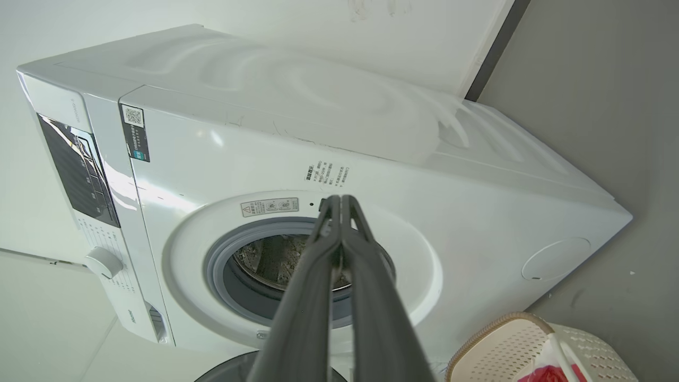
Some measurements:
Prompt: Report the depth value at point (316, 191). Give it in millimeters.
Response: 331 millimeters

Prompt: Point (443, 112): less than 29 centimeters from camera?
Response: no

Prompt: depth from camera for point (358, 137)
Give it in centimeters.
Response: 33.9 centimeters

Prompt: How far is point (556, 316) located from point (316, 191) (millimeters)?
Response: 528 millimeters

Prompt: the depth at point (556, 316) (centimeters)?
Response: 48.2 centimeters

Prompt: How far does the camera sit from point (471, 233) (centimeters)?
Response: 38.5 centimeters

